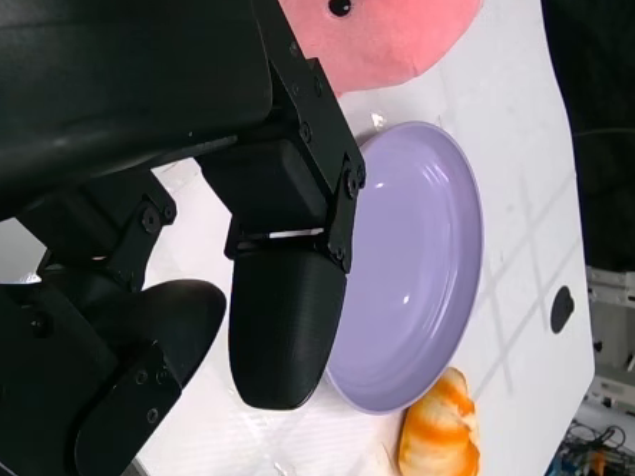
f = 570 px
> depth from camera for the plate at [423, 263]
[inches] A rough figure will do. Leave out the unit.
18
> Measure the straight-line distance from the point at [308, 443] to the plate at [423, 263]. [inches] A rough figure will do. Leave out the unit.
7
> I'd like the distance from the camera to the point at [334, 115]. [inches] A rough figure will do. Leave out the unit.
6
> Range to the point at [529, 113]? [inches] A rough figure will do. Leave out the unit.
22
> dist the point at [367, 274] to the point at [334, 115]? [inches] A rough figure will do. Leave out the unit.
11
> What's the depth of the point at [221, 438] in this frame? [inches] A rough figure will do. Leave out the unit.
13
